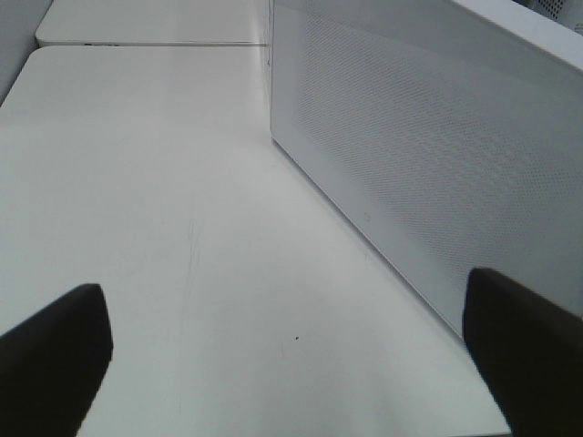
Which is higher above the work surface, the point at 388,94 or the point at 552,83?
the point at 552,83
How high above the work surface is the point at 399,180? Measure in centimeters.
10.1 cm
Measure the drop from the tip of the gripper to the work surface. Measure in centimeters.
25.3 cm
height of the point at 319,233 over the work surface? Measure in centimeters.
0.0 cm
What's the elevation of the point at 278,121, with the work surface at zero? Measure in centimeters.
3.8 cm
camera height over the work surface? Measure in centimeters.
36.3 cm
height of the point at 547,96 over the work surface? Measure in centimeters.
22.8 cm
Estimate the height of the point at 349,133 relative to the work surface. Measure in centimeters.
10.3 cm
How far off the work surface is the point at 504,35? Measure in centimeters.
24.5 cm
